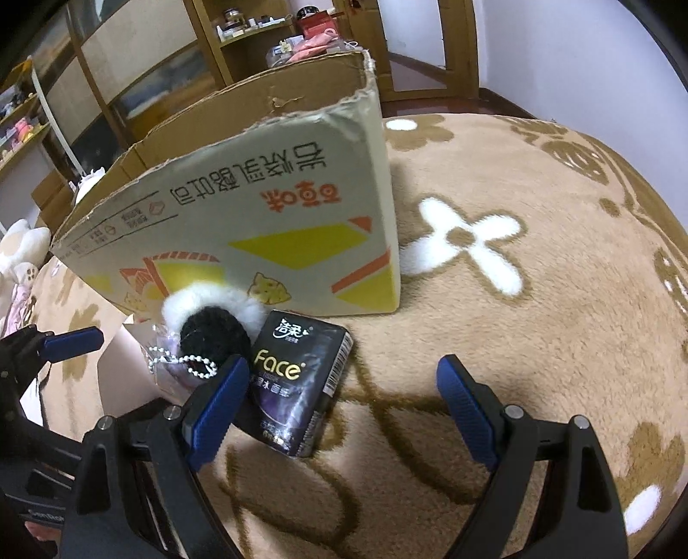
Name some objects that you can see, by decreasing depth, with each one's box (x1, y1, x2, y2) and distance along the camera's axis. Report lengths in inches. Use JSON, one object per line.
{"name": "black tissue pack", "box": [234, 310, 353, 458], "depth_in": 4.5}
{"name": "black and white pompom", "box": [162, 282, 267, 378], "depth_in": 4.3}
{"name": "silver bead chain", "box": [148, 347, 218, 379], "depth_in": 3.8}
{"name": "cardboard box", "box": [52, 52, 400, 319], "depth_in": 3.0}

